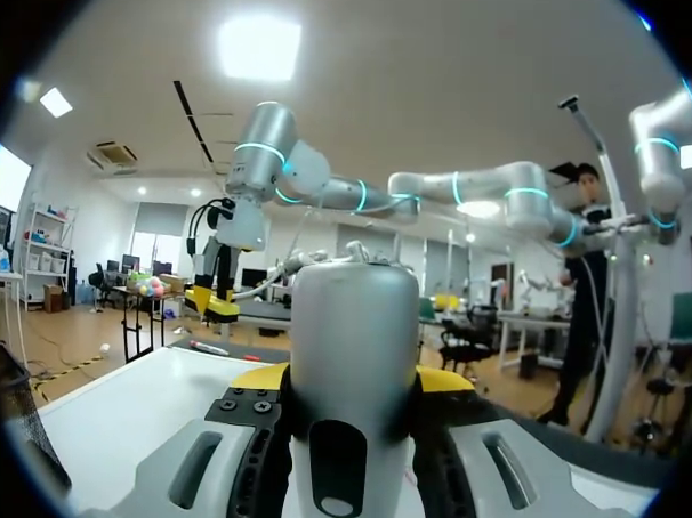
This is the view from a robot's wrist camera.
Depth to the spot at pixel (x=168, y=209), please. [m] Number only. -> 4.44
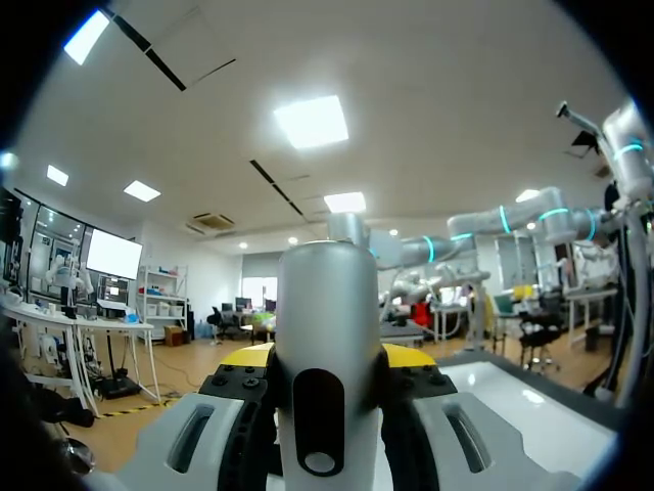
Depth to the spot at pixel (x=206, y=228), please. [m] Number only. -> 4.35
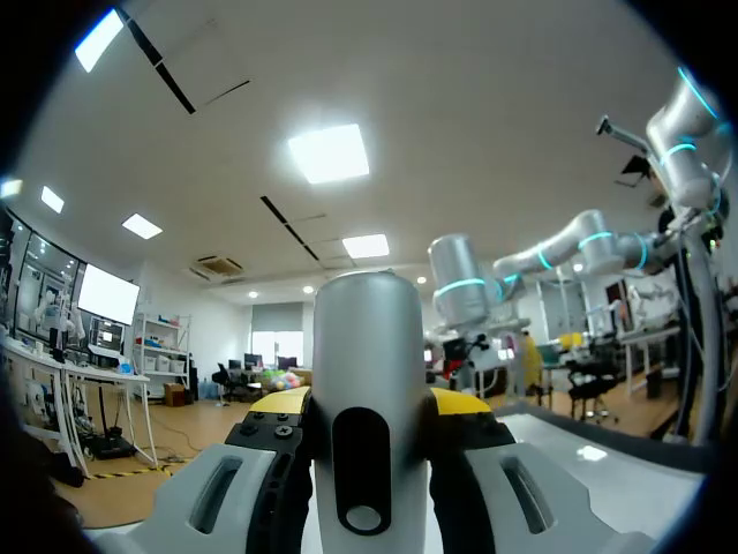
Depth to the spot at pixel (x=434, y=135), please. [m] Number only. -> 1.76
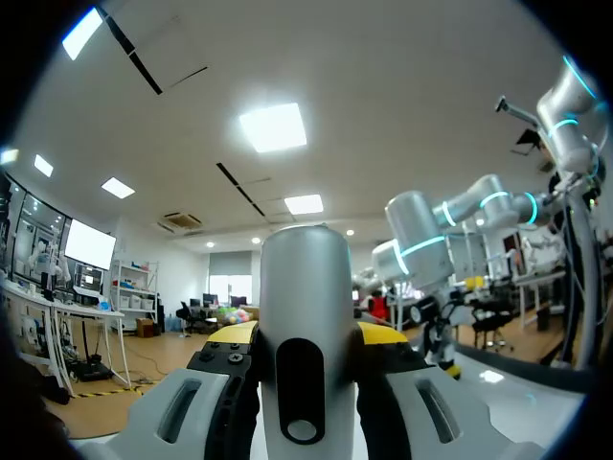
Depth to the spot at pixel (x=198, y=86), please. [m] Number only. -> 1.24
